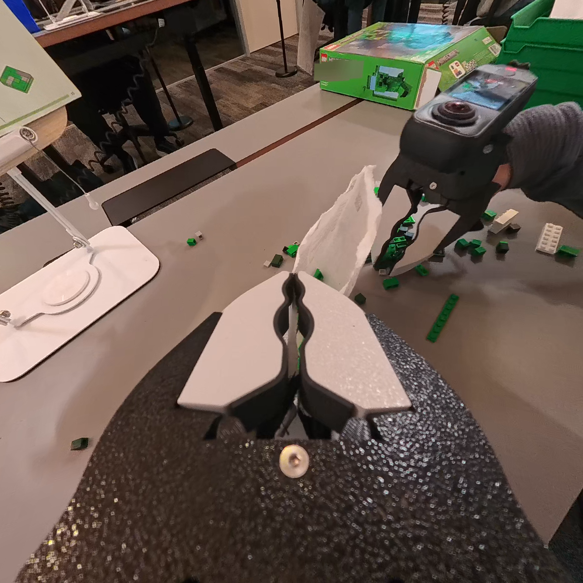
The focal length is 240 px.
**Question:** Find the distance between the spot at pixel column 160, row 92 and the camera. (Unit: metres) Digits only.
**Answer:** 2.972

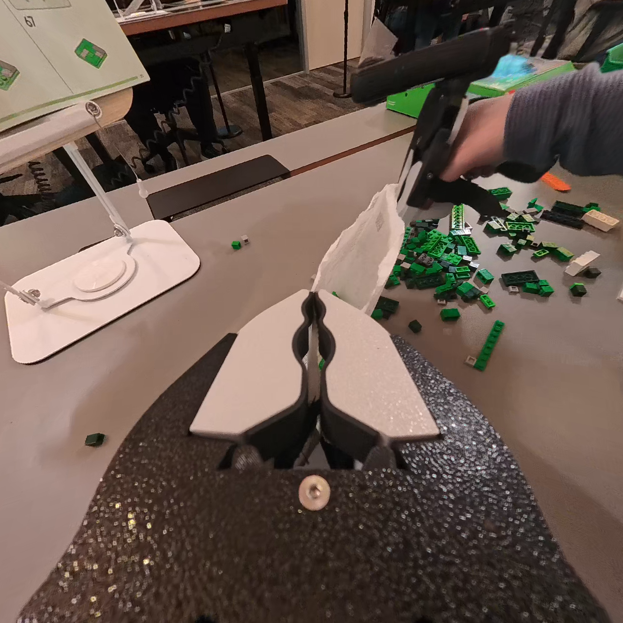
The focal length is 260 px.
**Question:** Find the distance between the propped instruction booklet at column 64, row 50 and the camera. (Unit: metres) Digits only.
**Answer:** 0.243

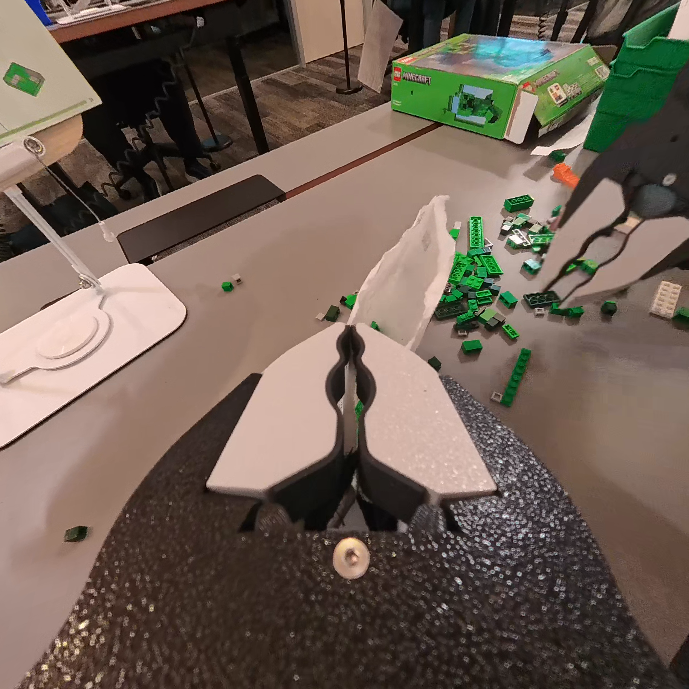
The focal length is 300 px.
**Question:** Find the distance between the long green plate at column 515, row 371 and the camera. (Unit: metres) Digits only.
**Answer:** 0.269

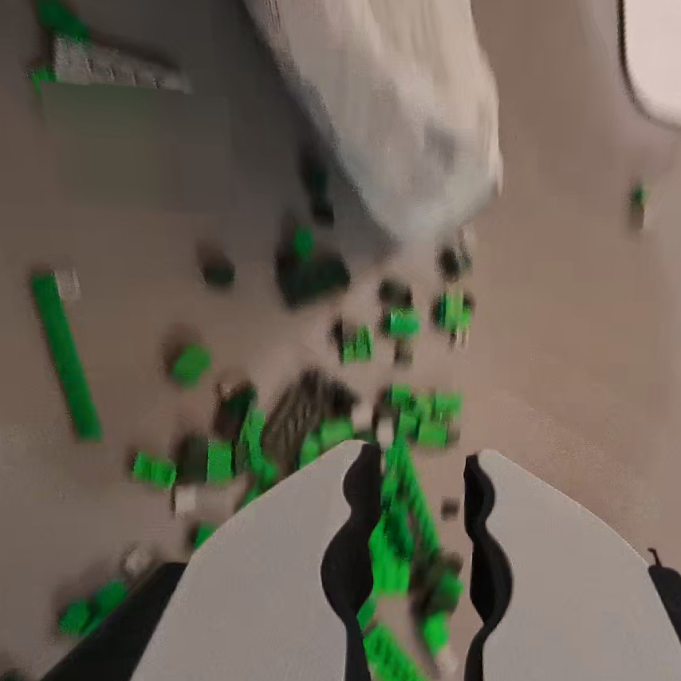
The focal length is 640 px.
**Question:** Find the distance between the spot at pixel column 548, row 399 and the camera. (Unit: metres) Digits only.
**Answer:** 0.354

